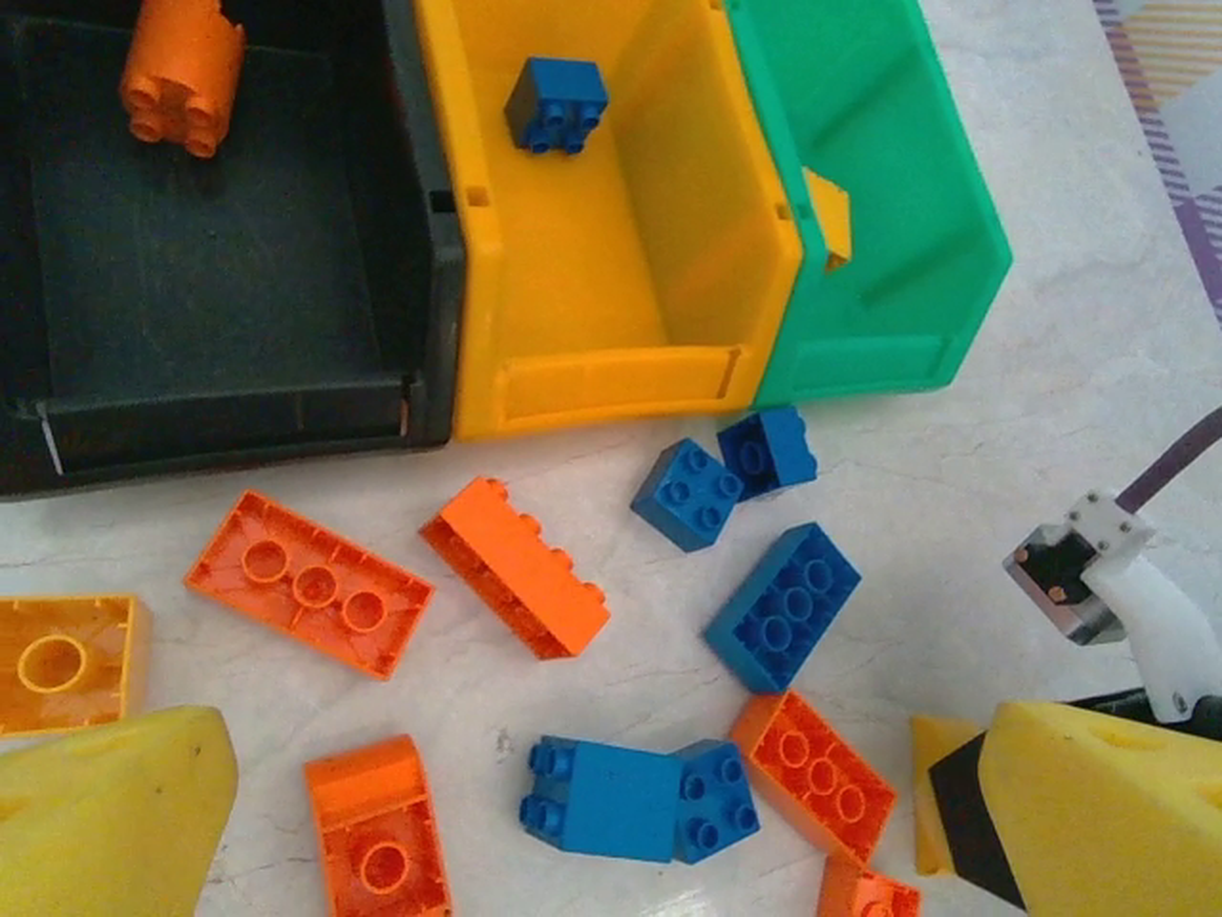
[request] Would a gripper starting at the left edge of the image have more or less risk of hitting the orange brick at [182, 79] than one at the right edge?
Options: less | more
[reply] more
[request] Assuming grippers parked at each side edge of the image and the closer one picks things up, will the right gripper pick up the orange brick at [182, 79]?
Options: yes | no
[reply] no
